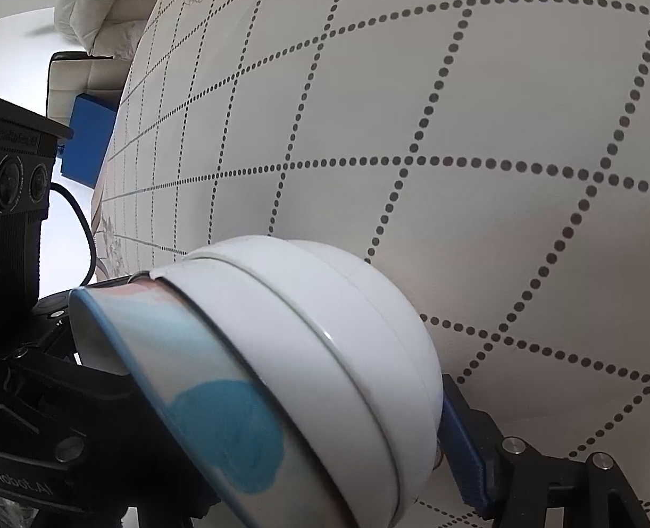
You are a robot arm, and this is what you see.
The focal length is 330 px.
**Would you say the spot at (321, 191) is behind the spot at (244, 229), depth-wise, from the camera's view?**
no

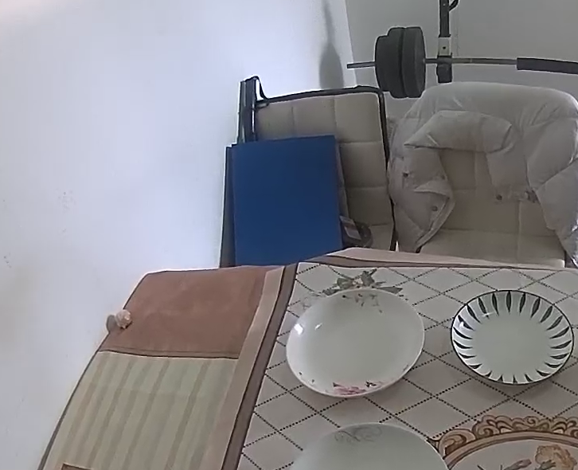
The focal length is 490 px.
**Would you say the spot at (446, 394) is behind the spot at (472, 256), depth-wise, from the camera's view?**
no

